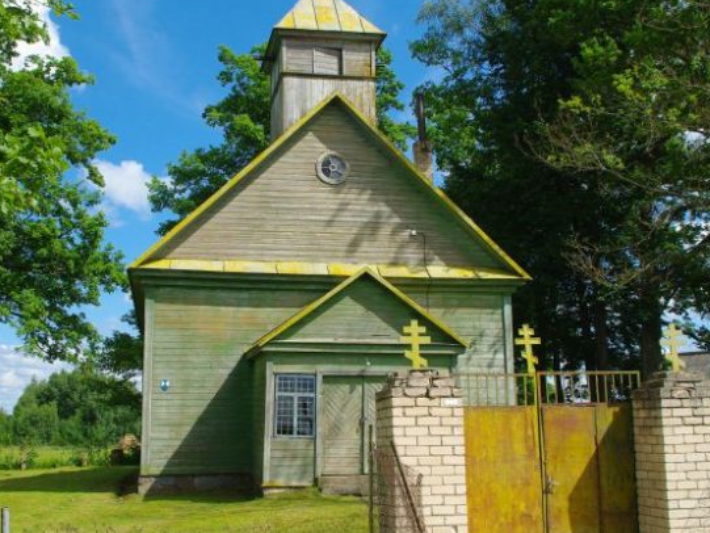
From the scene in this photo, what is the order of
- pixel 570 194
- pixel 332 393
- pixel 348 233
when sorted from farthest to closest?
pixel 570 194 → pixel 348 233 → pixel 332 393

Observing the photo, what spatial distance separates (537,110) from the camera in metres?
27.0

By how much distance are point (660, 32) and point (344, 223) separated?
944cm

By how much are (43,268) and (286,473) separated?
17557 mm

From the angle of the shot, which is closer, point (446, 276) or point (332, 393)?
point (332, 393)

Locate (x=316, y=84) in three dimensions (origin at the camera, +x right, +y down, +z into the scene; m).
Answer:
(-1.10, -5.24, 24.80)

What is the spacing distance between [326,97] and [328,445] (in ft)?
32.0

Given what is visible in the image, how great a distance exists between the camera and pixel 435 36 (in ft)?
107

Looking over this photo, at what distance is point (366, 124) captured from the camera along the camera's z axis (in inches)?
859

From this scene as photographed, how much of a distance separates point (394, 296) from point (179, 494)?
6456 millimetres

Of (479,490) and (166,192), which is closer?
(479,490)

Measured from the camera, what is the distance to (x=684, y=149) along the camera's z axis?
76.4 feet

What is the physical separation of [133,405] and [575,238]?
21551 millimetres

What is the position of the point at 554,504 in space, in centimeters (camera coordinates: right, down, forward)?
(225, 269, 984)

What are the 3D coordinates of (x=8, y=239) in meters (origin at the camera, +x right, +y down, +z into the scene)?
(-11.64, -0.90, 28.56)

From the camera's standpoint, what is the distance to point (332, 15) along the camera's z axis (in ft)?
84.0

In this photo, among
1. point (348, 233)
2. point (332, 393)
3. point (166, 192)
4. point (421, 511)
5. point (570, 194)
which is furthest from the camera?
point (166, 192)

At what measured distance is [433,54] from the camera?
107 ft

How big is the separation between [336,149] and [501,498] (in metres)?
13.6

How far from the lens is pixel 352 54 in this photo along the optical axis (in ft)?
82.8

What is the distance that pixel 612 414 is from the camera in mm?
10264

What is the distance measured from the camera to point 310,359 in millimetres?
17787

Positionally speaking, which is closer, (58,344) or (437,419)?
(437,419)
